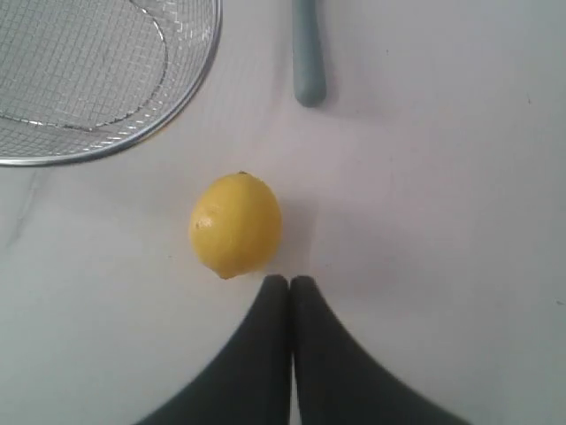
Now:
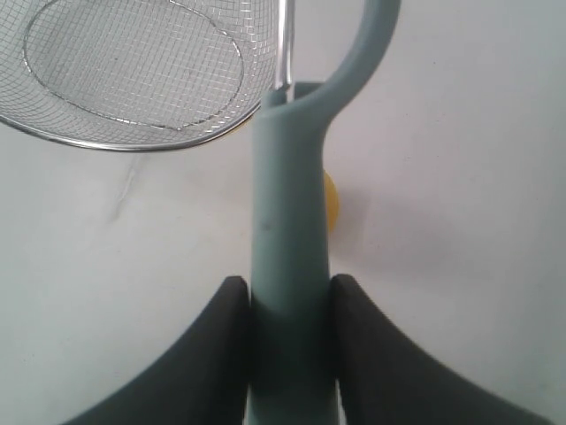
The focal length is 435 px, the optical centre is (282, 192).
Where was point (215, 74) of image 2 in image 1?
[133, 62]
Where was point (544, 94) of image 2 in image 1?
[507, 86]
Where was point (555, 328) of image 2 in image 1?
[517, 349]
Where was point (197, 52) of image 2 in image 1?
[111, 34]
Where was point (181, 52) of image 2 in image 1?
[91, 34]
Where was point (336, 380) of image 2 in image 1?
on the gripper
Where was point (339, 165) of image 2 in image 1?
[282, 170]
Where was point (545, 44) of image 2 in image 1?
[509, 28]
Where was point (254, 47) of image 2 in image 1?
[179, 29]
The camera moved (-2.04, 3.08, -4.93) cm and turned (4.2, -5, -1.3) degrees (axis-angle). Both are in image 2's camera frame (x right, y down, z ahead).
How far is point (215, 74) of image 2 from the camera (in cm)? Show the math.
Match in image 1: (133, 62)
Lens distortion: small
Without the rotation = (133, 62) rotated by (-4.2, 5, 1.3) degrees = (179, 96)
Shift in x = 179 - 215 = -36 px
Pixels from centre = 179 - 282 = -103 px
Depth = (focal length * move right - pixels from centre * move ahead) / shift = (435 * (-2.04) - (-103) * (-4.93)) / (-36) = (-887.4 - 507.79) / (-36) = -1395.19 / (-36) = 38.8 cm
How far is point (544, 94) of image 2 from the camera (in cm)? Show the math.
Match in image 1: (507, 86)
Lens distortion: small
Without the rotation = (507, 86) rotated by (-4.2, 5, 1.3) degrees = (556, 120)
Shift in y = 120 - 94 = 26 px
Pixels from centre = 120 - 192 = -72 px
Depth = (focal length * move down - pixels from centre * move ahead) / shift = (435 * 3.08 - (-72) * (-4.93)) / 26 = (1339.8 - 354.96) / 26 = 984.84 / 26 = 37.9 cm
